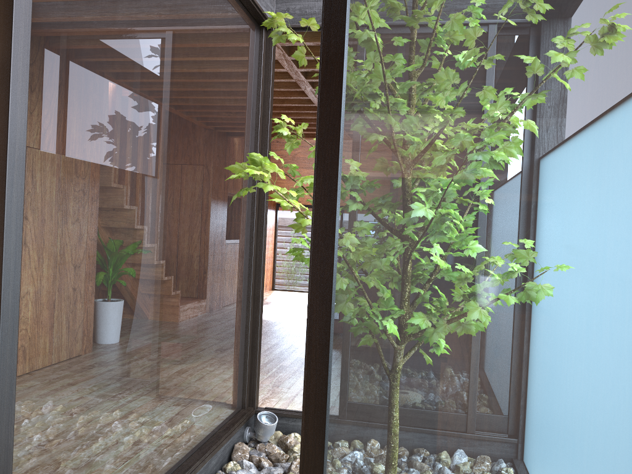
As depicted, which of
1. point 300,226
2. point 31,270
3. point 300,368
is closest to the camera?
point 31,270

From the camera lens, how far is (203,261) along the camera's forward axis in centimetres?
256

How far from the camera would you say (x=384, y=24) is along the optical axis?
1.07 m

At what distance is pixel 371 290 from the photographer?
1079 millimetres

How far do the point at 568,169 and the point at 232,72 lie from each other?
84.8 inches

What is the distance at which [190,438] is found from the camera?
2.52m

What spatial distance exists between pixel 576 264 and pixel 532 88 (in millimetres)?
337

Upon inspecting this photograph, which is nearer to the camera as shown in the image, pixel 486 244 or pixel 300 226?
pixel 486 244

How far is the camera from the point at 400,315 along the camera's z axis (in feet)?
3.51

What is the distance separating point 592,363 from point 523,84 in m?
0.53

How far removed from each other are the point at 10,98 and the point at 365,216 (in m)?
0.86

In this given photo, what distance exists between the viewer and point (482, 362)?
3.41ft

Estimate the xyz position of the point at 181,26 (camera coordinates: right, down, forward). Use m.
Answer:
(-0.58, -0.87, 2.23)

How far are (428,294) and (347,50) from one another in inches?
19.9

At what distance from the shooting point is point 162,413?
2.23 m

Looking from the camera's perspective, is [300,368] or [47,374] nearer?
[47,374]

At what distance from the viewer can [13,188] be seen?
1.28 m

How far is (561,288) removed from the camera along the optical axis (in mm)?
1014

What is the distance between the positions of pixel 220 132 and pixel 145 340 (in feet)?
3.66

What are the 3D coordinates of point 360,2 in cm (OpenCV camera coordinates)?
(7, -47, 108)

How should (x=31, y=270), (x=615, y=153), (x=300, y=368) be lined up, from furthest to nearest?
1. (x=300, y=368)
2. (x=31, y=270)
3. (x=615, y=153)

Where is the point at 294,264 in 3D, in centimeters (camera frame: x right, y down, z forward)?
(-54, 43, 976)

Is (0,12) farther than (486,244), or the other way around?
(0,12)
